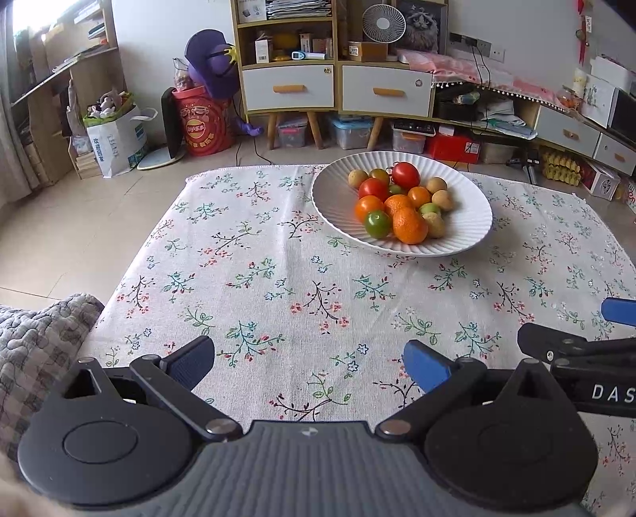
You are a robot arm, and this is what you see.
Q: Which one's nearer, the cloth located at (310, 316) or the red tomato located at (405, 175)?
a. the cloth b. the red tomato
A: a
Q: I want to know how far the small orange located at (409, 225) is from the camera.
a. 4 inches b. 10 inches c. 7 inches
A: b
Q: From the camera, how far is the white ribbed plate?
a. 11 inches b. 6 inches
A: a
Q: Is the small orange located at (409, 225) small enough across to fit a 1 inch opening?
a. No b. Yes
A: a
